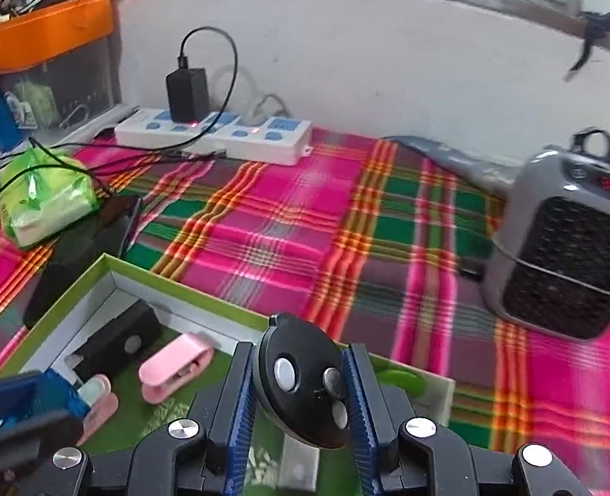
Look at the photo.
What is the depth value of the grey heater seen at (x=574, y=247)? -> Approximately 19.9 cm.
As seen in the photo, which lies farther from the camera: pixel (x=511, y=50) or the black remote seen at (x=300, y=389)? -> Pixel (x=511, y=50).
Is pixel (x=418, y=280) at a shallower depth than pixel (x=141, y=464)? -> No.
closest to cam between pixel (x=279, y=163) and pixel (x=460, y=273)? -> Pixel (x=460, y=273).
What's the range from the camera to pixel (x=605, y=117)? -> Approximately 34.9 cm.
What's the depth of pixel (x=141, y=127) in this frame? -> Approximately 44.9 cm.
